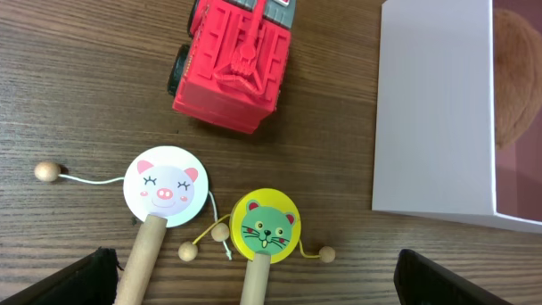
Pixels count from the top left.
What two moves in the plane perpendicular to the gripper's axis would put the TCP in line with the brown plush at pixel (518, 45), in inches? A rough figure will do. The sideways and vertical offset from the gripper's axis to the brown plush at pixel (518, 45) is 7 inches right and 2 inches up.
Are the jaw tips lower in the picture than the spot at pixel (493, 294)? No.
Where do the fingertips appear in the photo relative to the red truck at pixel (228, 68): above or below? In the photo, the fingertips are below the red truck at pixel (228, 68).
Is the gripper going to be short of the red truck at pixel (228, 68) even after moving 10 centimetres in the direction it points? no
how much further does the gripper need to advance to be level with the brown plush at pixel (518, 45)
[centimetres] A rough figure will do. The brown plush at pixel (518, 45) is 13 centimetres ahead.
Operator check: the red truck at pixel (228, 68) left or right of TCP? Left!
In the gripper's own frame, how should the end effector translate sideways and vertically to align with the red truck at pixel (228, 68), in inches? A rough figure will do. To center the red truck at pixel (228, 68) on the tool axis, the gripper moves 1 inch left and 2 inches up.
